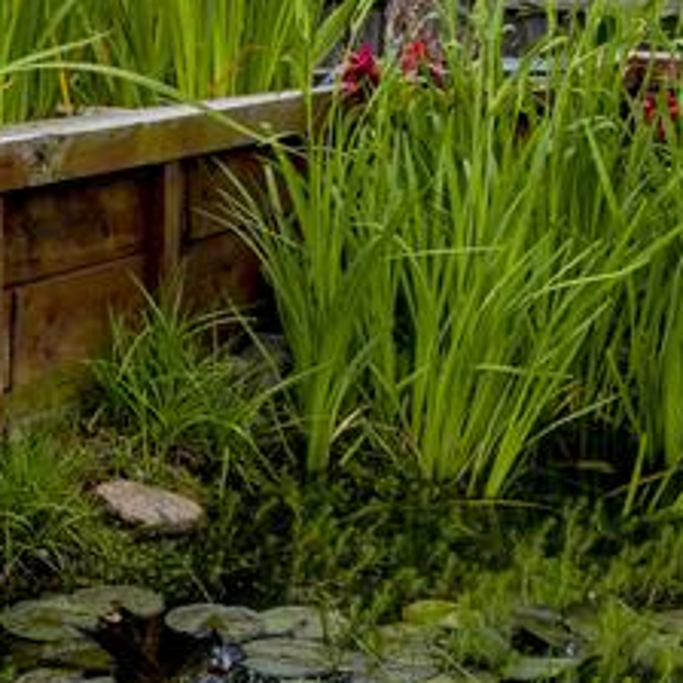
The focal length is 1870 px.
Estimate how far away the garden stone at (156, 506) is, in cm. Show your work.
Endpoints: (92, 491), (204, 521)
Real size: about 23.7 cm
Size in the image = sqrt((204 - 92)^2 + (521 - 491)^2) = 116 px
Distance from the camera = focal length * real size / size in the image = 1870 * 23.7 / 116 = 382.1 cm
